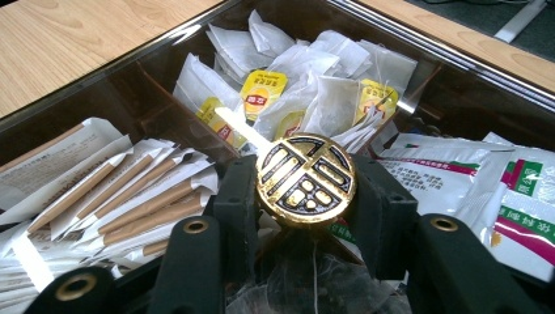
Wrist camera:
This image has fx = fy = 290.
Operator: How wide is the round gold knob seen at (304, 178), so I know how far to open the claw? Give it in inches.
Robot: roughly 1.2 inches
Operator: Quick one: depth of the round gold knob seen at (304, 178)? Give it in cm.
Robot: roughly 8.7 centimetres
